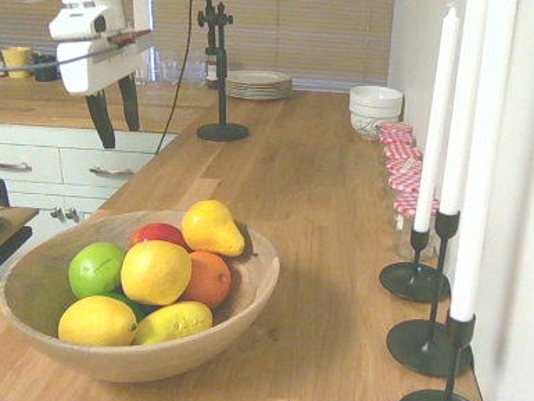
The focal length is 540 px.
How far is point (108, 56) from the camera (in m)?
0.811
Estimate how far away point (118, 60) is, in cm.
83.9
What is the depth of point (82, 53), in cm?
73.6
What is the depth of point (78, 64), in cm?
74.0
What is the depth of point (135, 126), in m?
0.914
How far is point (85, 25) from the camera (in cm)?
73.3
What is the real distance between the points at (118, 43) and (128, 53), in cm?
2.8
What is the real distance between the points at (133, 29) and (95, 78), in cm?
15.6
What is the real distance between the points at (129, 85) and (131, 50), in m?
0.056
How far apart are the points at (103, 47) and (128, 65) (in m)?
0.071
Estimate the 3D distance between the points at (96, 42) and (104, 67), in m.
0.044
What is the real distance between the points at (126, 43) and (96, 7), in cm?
10.9
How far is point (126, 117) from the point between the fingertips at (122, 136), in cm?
4.6
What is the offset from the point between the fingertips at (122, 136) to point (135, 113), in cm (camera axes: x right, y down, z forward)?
1.2, -4.0, 2.6
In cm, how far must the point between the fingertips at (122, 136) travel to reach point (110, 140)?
5.0
